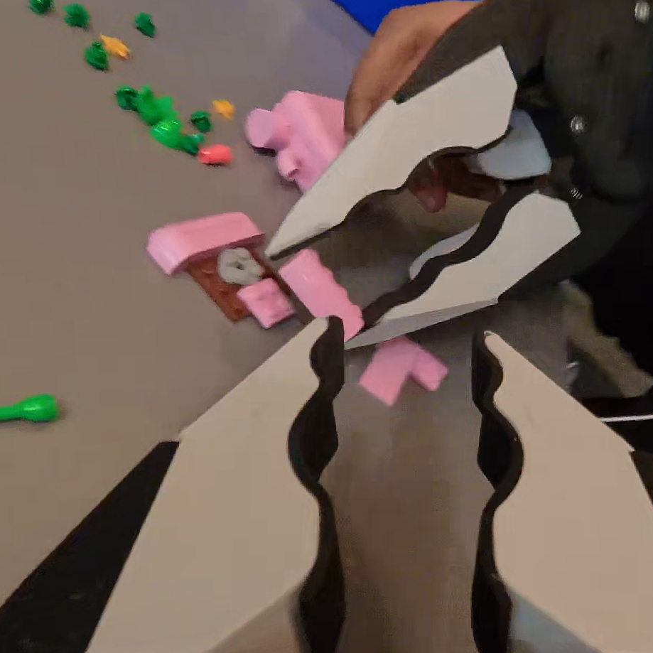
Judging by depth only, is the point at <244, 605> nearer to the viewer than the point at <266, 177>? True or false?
True

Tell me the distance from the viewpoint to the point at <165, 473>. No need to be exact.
4 inches

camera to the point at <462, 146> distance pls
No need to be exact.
8 inches

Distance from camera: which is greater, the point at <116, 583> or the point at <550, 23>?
The point at <550, 23>

